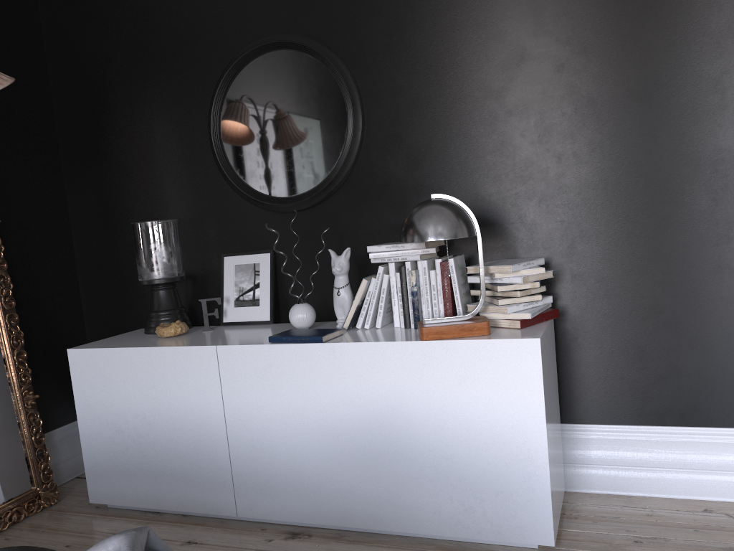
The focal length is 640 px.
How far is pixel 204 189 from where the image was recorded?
12.0ft

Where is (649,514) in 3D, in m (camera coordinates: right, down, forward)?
(1.24, 0.99, 2.79)

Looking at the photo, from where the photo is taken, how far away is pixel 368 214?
10.8ft

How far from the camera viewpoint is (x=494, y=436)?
8.34 ft

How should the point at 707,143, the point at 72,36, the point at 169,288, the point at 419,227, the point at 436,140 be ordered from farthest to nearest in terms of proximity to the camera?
the point at 72,36, the point at 169,288, the point at 436,140, the point at 707,143, the point at 419,227

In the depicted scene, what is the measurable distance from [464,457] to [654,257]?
1.24 metres

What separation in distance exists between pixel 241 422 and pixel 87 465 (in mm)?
1023

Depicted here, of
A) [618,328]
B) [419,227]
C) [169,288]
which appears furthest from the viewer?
[169,288]

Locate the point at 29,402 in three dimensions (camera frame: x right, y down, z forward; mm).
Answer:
(-1853, 628, 3484)

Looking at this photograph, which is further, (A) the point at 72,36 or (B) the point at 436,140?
(A) the point at 72,36

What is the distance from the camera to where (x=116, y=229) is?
3915 mm

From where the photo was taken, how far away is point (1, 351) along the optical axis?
11.1 feet

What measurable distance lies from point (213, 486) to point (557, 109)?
2410 millimetres

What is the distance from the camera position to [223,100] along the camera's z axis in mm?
3489

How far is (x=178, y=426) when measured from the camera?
311 centimetres

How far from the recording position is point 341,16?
3219mm

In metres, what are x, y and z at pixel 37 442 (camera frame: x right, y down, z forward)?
(-1.81, 0.85, 3.50)

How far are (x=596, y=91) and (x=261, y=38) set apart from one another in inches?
68.6

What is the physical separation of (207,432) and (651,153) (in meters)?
2.40

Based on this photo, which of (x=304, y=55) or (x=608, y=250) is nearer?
(x=608, y=250)

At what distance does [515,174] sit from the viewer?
302 centimetres

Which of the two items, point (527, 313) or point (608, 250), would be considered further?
point (608, 250)

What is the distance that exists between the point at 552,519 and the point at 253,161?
231 centimetres
